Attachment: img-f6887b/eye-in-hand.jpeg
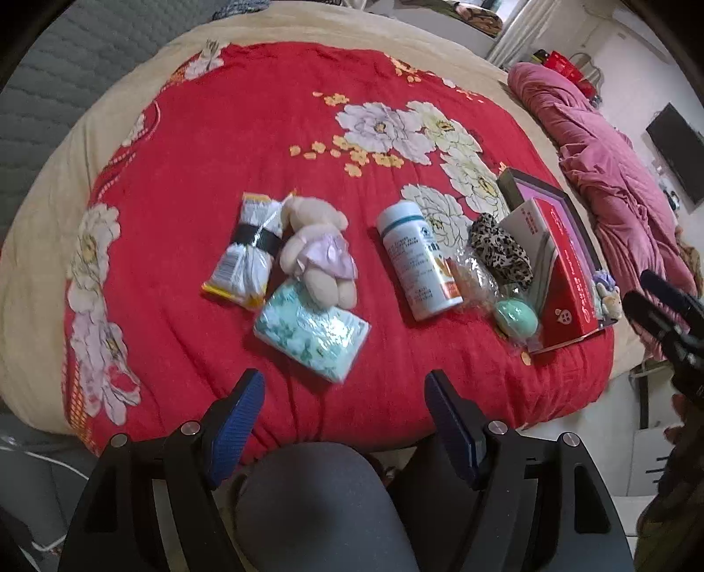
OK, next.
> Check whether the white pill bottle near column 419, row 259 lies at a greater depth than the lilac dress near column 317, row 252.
Yes.
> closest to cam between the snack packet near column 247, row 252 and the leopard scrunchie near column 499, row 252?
The snack packet.
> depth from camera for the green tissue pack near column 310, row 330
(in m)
0.193 meters.
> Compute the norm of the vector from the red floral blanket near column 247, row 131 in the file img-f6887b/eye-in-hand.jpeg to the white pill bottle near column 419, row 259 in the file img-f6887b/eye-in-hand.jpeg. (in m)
0.273 meters.
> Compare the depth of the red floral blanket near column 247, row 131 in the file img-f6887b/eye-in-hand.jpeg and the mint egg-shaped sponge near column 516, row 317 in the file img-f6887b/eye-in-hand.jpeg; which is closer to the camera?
The mint egg-shaped sponge.
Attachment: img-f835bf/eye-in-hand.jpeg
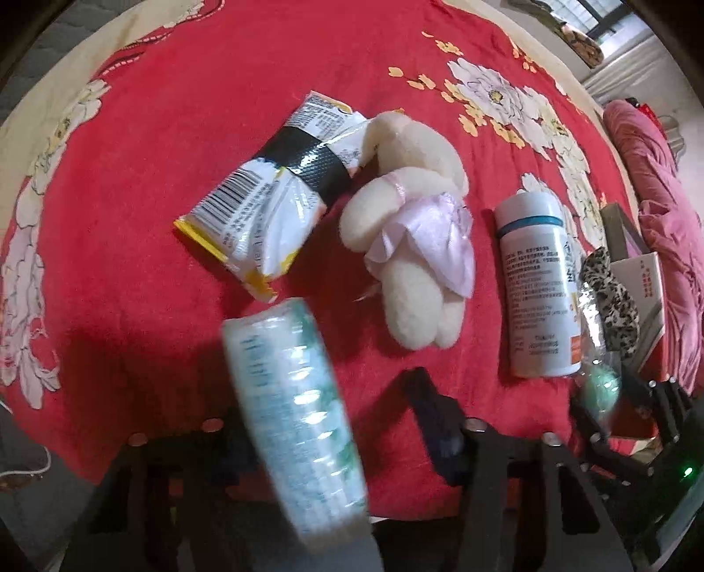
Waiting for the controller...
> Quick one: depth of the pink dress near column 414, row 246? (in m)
0.081 meters.
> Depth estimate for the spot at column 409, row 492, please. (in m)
0.116 meters.
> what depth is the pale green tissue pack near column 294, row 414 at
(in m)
0.066 meters.
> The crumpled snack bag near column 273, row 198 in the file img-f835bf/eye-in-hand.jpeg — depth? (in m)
0.091 meters.
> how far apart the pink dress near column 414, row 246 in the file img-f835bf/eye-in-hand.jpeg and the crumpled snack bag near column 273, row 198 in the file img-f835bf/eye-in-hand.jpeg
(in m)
0.053 meters.
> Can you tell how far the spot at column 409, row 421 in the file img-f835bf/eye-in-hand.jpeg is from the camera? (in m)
0.118 meters.
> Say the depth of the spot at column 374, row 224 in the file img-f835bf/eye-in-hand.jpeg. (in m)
0.087 meters.
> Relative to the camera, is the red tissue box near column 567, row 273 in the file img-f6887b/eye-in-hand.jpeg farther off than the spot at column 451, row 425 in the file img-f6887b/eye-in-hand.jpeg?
Yes.
